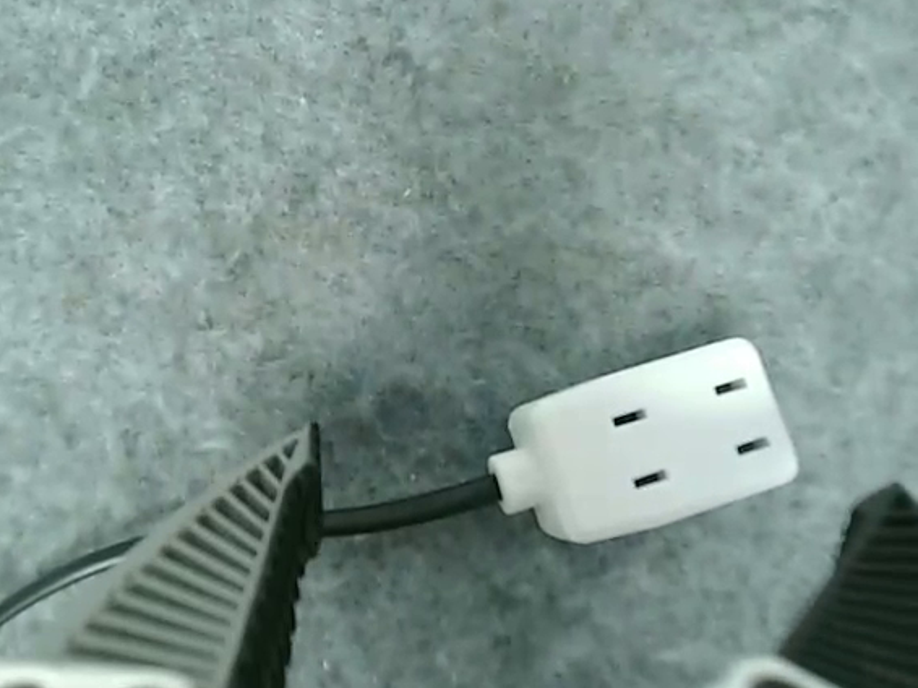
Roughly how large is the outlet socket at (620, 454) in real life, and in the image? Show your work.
True span ≈ 5.7 cm
Edges: (501, 494), (778, 402)
Span in pixels = √((778 - 501)² + (494 - 402)²) = 292 px
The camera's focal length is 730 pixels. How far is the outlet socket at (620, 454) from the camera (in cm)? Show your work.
Distance = focal length · true span / span in pixels = 730 · 5.7 / 292 = 14.2 cm
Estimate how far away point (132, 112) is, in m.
0.160
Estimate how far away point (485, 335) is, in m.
0.160
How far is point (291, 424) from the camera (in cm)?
15.2
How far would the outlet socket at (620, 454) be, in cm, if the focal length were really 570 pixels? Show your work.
Distance = focal length · true span / span in pixels = 570 · 5.7 / 292 = 11.1 cm
